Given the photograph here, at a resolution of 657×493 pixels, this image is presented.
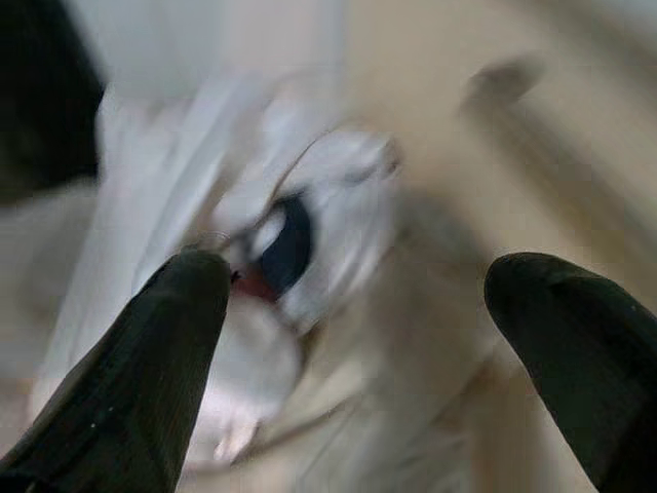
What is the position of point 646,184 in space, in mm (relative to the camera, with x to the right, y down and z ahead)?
(122, -23, 157)

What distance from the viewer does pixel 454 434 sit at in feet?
0.74

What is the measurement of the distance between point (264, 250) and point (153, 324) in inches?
5.92

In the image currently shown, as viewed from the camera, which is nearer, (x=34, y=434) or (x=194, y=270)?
(x=34, y=434)

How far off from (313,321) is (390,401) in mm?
63

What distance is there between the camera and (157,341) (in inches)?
2.57

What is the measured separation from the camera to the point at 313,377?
226mm

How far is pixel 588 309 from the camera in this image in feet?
0.23

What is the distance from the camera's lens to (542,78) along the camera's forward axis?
0.623ft

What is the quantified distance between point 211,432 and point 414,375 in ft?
0.36

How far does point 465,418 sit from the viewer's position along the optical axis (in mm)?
226

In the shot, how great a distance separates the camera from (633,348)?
62 millimetres

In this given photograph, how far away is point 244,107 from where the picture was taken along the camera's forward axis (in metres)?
0.27

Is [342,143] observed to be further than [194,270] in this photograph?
Yes

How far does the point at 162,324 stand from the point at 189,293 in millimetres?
12

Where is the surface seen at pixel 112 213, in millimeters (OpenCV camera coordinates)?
(-118, -17, 227)

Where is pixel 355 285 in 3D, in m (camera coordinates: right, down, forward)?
(0.016, 0.023, 0.232)

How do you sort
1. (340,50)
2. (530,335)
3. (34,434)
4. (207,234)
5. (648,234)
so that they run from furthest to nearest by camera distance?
(340,50), (207,234), (648,234), (530,335), (34,434)

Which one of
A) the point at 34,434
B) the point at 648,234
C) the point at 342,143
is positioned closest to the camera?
the point at 34,434

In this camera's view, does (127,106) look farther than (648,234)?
Yes

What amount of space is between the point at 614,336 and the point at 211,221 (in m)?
0.18

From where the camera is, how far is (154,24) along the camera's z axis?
37.0cm

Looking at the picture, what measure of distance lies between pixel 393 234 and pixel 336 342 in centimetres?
6.9
